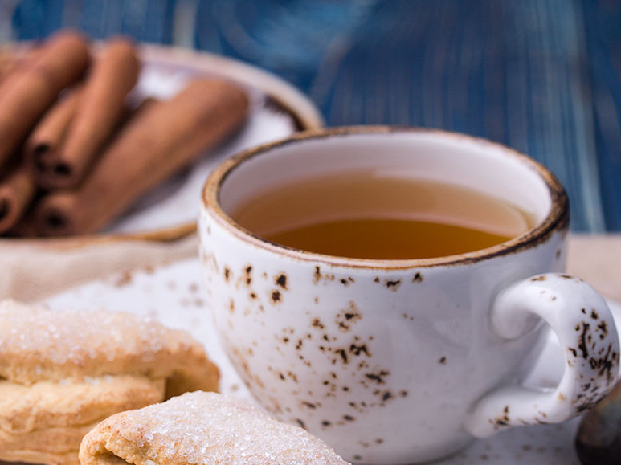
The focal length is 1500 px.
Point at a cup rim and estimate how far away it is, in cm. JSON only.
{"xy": [467, 257], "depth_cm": 33.0}
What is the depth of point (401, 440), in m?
0.357
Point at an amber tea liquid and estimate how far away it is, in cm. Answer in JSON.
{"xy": [381, 216], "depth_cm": 39.2}
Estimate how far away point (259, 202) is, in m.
0.383
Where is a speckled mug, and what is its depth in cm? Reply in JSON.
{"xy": [404, 313], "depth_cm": 33.3}
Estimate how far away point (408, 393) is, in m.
0.347
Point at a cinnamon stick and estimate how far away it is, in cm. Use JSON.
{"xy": [145, 157], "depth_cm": 53.1}
